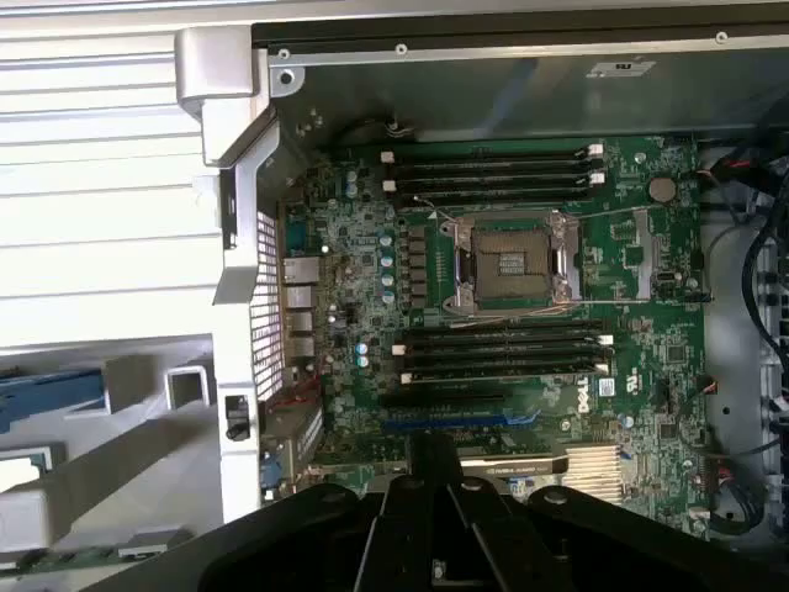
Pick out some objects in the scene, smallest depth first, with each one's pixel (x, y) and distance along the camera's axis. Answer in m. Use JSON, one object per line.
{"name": "black cable", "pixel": [778, 210], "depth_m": 0.328}
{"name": "black cable", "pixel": [752, 508], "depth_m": 0.354}
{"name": "green computer motherboard", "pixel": [536, 305], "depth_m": 0.357}
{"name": "metal side panel", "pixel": [110, 222], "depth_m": 0.373}

